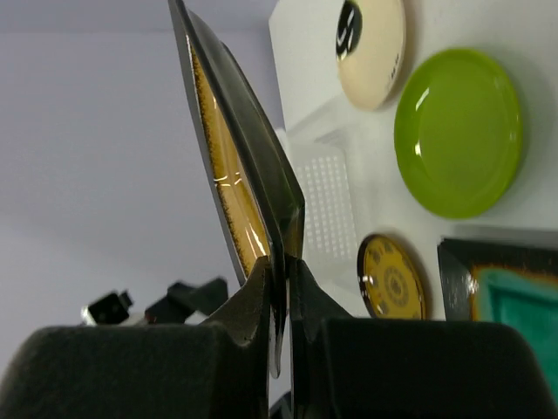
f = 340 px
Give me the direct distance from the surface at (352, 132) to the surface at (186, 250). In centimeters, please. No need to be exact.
48 centimeters
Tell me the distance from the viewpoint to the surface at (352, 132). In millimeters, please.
510 millimeters
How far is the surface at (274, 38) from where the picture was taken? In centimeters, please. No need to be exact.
79 centimeters
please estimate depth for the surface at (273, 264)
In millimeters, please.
122 millimeters
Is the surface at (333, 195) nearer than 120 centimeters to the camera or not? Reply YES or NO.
YES
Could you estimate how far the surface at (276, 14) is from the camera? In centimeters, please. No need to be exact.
75 centimeters
